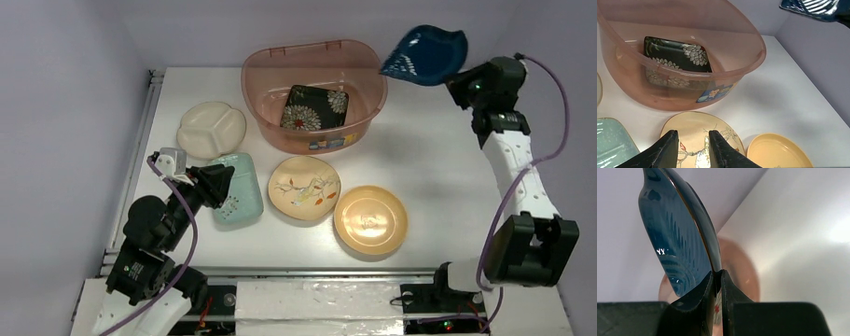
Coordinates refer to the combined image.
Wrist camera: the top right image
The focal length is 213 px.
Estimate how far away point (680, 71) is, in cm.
37.7
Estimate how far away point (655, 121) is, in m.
0.48
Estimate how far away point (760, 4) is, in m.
0.81
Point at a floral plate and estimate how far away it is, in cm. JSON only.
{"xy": [699, 157], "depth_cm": 46.1}
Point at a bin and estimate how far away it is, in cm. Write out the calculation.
Pixel: (642, 88)
Edge pixels: (601, 41), (764, 57)
Apparent size = √((764 − 601)² + (57 − 41)²) = 164 px
True size ≈ 37.4 cm
Depth = focal length × true size / apparent size = 213 × 37.4 / 164 = 48.6 cm
